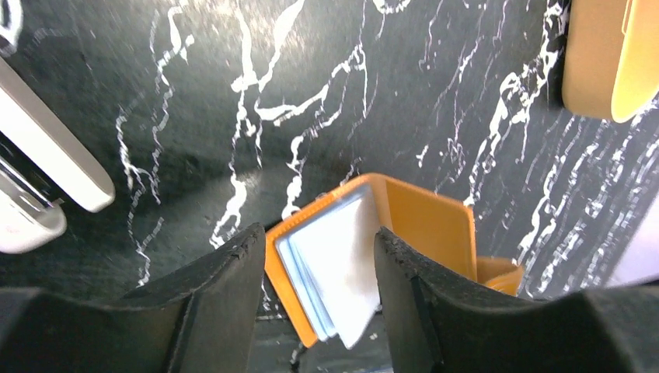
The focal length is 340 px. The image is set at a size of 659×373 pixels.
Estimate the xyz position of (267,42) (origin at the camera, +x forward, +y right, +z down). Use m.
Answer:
(0.160, -0.027, -0.071)

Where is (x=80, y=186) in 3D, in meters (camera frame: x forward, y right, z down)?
(0.117, -0.086, -0.001)

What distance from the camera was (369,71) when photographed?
194 mm

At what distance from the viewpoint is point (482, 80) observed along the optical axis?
246mm

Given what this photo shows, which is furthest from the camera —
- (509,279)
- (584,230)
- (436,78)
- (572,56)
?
(584,230)

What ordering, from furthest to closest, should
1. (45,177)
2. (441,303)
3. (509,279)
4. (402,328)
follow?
1. (509,279)
2. (45,177)
3. (402,328)
4. (441,303)

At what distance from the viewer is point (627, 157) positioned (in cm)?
44.3

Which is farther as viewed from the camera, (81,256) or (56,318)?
(81,256)

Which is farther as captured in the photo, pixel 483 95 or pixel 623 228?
pixel 623 228

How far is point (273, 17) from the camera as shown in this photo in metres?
0.157

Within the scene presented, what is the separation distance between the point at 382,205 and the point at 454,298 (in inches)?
6.07

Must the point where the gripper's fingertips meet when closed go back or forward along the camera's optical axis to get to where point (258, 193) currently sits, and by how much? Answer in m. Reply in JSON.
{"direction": "forward", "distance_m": 0.037}

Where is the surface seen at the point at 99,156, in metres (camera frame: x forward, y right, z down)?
(0.142, -0.096, -0.014)

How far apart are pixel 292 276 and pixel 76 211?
0.116 meters

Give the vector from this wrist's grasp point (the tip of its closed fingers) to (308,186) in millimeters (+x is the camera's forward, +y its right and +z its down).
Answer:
(52, -7, -20)

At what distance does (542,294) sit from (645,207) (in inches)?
11.22

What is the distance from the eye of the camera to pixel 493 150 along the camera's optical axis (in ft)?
0.929

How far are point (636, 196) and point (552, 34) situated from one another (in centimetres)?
42.1

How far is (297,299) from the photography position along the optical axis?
218 millimetres

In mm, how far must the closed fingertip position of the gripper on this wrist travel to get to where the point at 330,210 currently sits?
56

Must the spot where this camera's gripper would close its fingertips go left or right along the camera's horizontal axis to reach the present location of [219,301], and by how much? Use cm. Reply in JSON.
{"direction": "left", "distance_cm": 2.4}

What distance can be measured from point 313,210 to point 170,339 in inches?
5.85

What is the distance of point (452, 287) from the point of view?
0.077 meters

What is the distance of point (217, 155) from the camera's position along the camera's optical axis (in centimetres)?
16.7

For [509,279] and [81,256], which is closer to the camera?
[81,256]

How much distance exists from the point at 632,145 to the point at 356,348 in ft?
1.485

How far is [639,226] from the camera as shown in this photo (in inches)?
22.96
